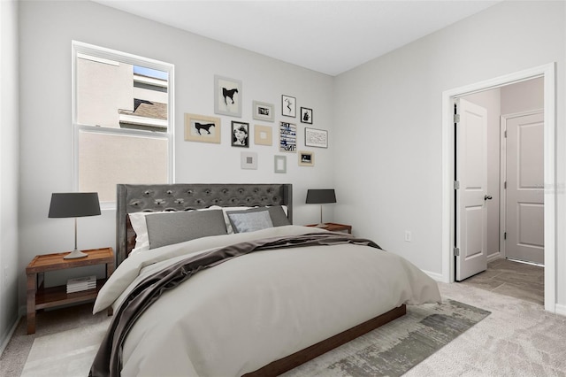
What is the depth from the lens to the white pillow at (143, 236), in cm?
278.1
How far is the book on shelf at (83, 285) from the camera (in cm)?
252.9
